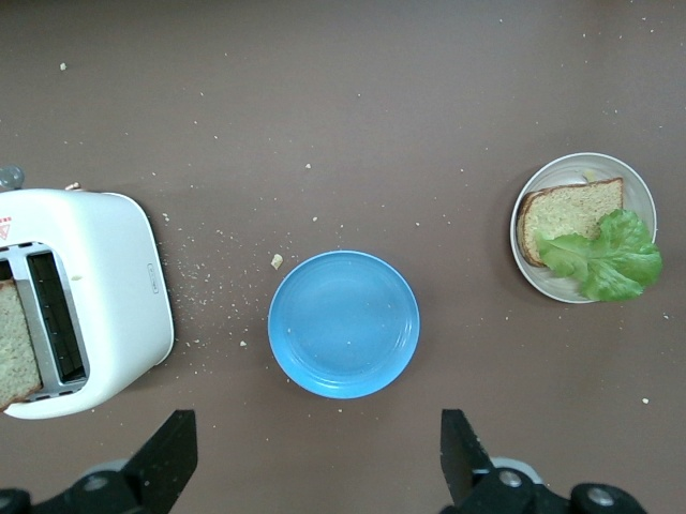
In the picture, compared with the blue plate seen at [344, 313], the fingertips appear lower.
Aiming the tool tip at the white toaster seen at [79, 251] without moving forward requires 9.4 in to the left and 2.1 in up.
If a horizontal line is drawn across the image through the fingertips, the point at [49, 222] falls above it.
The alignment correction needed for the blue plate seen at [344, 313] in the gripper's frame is 0.3 in to the right and 1.6 in down.
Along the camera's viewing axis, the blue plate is 22.0 in out.
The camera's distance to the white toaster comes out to 15.2 in.
